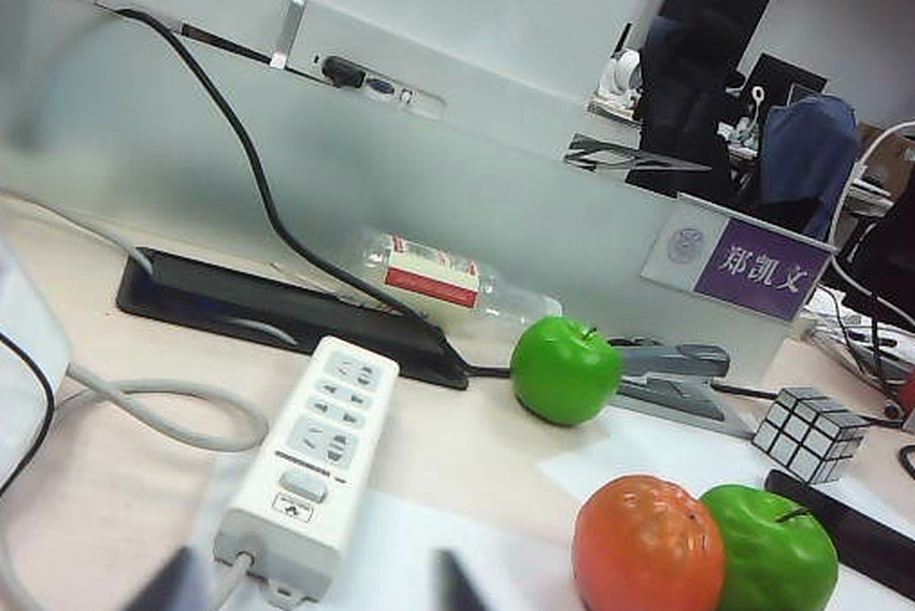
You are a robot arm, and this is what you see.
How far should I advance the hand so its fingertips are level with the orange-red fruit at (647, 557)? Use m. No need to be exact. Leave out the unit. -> 0.21
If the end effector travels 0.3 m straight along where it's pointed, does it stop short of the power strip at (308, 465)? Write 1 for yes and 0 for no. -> 0
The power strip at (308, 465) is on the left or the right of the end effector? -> left
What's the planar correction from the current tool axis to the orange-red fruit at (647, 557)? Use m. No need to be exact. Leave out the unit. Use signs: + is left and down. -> [-0.13, 0.25]
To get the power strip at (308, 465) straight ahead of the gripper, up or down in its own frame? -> down
